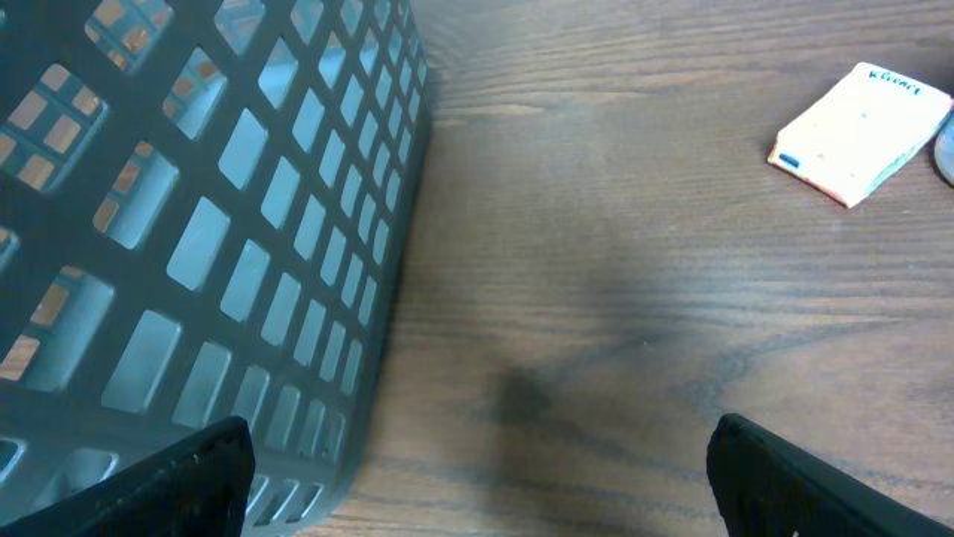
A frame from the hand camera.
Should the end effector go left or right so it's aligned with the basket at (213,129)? Left
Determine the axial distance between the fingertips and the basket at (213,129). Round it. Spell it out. Seven centimetres
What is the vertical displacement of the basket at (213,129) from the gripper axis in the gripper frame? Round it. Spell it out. Five centimetres up
